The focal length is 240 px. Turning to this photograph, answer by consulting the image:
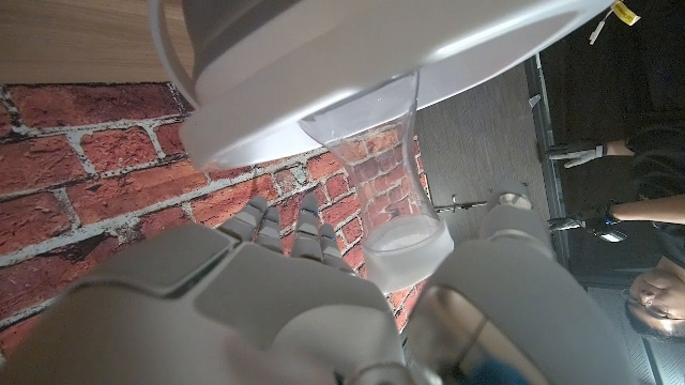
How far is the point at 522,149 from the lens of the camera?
1.638 m

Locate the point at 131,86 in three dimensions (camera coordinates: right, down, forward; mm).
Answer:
(-366, -180, 404)

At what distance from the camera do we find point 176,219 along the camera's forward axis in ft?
1.416

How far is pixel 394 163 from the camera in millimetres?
155

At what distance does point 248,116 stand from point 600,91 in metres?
2.063

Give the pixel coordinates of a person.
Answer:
[648, 294]

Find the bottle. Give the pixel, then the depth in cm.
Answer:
(387,175), 15.8 cm

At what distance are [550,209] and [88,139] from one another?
7.281 feet

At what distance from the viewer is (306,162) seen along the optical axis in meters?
0.637

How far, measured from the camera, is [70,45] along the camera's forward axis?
0.940 ft

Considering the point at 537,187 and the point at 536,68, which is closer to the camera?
the point at 536,68

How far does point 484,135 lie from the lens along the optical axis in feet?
5.687

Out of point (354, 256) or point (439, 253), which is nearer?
point (439, 253)

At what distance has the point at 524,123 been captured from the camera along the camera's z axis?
1.596 m

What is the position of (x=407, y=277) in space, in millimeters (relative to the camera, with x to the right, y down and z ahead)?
(42, 49, 165)

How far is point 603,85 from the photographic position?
1.370 meters

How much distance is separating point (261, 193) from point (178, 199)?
157 millimetres

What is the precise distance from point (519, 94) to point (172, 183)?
76.80 inches

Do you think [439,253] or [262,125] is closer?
[262,125]
